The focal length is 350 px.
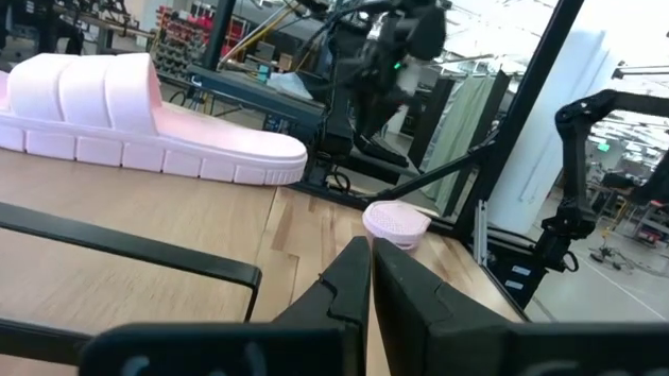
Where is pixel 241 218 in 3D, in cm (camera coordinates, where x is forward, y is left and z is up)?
(54.1, 14.6, -4.8)

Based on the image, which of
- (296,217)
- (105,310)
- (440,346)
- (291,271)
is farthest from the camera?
(296,217)

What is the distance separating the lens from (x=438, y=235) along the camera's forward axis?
785 millimetres

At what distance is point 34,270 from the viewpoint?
303mm

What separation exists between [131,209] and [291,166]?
298mm

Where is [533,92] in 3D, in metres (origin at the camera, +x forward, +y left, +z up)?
(0.680, -0.399, 0.190)

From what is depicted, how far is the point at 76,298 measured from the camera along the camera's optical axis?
290 mm

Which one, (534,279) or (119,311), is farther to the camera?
(534,279)

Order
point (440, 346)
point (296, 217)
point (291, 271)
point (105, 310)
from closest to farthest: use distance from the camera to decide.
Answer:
point (440, 346) < point (105, 310) < point (291, 271) < point (296, 217)

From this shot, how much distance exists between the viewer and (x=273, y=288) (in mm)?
404

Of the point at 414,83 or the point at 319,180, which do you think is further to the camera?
the point at 319,180

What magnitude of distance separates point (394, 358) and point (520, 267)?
0.893m

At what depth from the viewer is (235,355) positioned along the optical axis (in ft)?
0.115

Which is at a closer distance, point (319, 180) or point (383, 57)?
point (383, 57)

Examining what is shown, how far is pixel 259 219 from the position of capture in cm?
55.9

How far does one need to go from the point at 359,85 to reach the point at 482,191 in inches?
14.85

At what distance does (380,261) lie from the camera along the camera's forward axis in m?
0.088

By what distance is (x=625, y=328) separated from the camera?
3.4 centimetres

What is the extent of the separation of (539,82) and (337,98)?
1.322 ft

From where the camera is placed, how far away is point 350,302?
0.211 feet

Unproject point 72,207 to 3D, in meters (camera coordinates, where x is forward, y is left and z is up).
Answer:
(0.413, 0.315, -0.024)

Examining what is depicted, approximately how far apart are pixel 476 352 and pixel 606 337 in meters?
0.014

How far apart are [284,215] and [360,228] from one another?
0.153m
